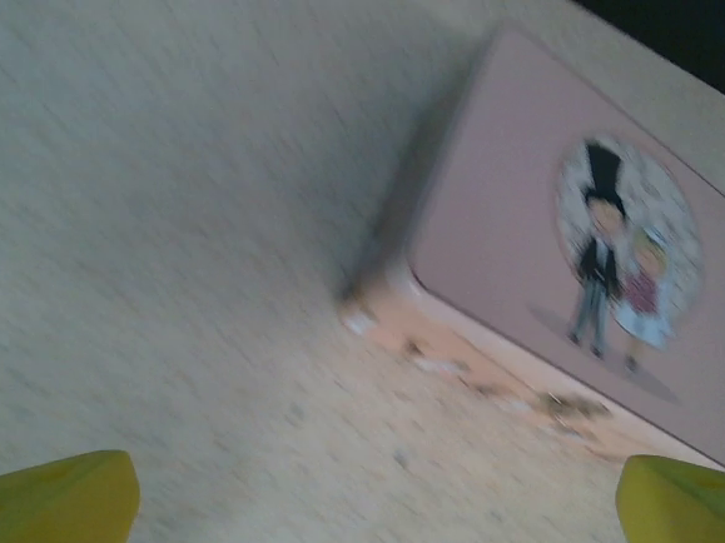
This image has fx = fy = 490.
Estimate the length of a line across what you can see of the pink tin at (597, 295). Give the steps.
Real size ≈ 18.5 cm
Opposite edges: (534, 420), (671, 152)
Apparent size = sqrt((671 - 534)^2 + (420 - 152)^2) = 301 px
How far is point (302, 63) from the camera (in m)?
0.306
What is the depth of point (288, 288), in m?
0.267
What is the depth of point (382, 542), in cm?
25.5
